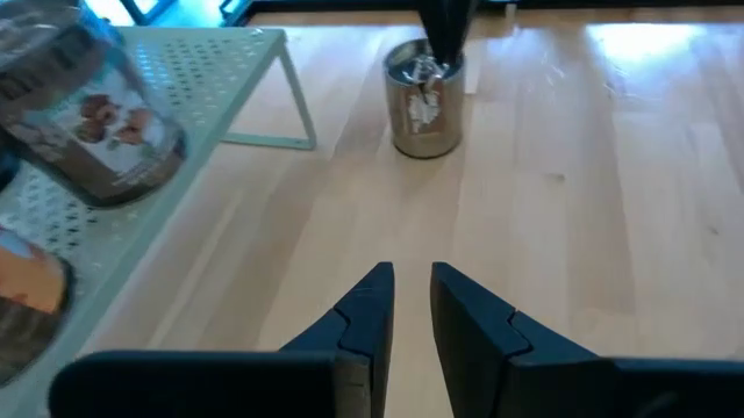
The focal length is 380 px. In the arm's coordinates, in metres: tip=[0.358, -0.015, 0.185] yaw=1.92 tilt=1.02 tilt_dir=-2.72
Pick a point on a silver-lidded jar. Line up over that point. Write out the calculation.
Silver-lidded jar: pixel (94, 129)
Spot straight below the gripper: (422, 411)
Gap right in the picture ≈ -0.151 m
Gap up in the picture ≈ 0.092 m
Picture right, in the arm's axes = (cos(yaw), sin(yaw)) = (cos(1.92), sin(1.92)) = (-0.342, 0.940)
Picture up, in the arm's axes = (-sin(yaw), cos(yaw)) = (-0.940, -0.342)
Move = gap right × picture right + gap up × picture up = -0.151 × (-0.342, 0.940) + 0.092 × (-0.940, -0.342) = (-0.035, -0.173) m
Goal = tip + move = (0.358, -0.015) + (-0.035, -0.173) = (0.323, -0.188) m
Length of the move = √((-0.035)² + (-0.173)²) = 0.177 m
Lined up before moving (within 0.02 m)? 0.177 ≥ 0.02, so no
